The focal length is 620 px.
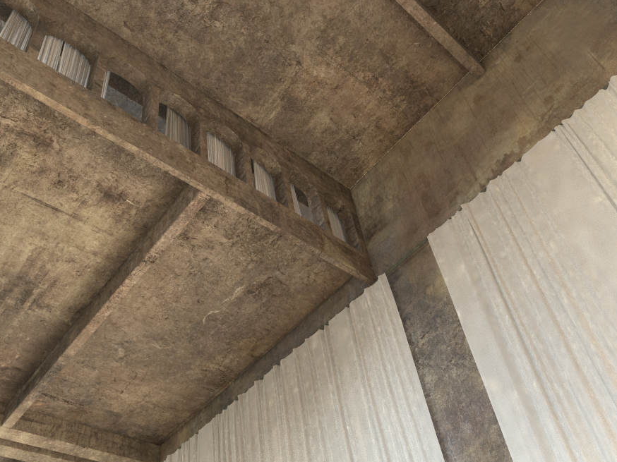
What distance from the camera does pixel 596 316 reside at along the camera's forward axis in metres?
7.26

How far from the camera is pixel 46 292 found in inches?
428

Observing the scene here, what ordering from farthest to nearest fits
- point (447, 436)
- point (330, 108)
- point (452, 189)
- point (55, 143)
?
point (330, 108) → point (452, 189) → point (55, 143) → point (447, 436)

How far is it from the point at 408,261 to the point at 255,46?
14.5ft

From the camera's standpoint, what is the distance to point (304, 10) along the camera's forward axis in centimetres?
1062

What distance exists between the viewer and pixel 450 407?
848 cm

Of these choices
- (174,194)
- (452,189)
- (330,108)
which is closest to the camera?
(174,194)

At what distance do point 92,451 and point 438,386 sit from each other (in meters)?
8.50

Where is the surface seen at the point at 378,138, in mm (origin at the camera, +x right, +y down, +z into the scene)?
(1371, -1780, 12376)

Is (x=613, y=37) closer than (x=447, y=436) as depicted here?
No

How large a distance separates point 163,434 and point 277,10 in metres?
9.56

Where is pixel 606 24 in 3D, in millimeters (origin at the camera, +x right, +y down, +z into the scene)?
(4448, -3057, 9604)

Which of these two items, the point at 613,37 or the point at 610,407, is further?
the point at 613,37

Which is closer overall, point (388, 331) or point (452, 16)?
point (388, 331)

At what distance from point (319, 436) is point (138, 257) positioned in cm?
421

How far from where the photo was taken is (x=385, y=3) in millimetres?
10710

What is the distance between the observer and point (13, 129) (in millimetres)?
8862

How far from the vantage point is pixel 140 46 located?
34.9 ft

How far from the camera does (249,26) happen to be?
10.7 metres

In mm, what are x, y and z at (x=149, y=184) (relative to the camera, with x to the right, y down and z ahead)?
(-2437, -698, 9722)

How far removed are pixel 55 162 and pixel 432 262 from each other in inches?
234

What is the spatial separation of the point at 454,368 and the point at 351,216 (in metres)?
4.31

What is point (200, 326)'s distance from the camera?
11.9 metres
